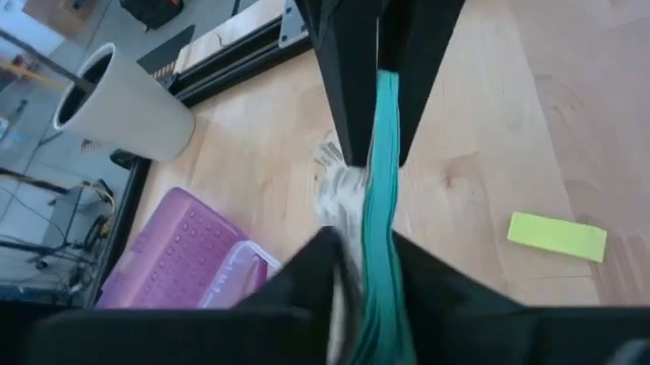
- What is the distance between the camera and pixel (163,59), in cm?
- 315.0 cm
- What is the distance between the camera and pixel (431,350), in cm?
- 6.1 cm
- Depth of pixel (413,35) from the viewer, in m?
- 0.083 m
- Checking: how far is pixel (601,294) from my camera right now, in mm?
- 184 mm
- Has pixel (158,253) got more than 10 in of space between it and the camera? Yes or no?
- yes
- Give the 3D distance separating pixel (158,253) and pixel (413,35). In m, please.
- 0.390 m
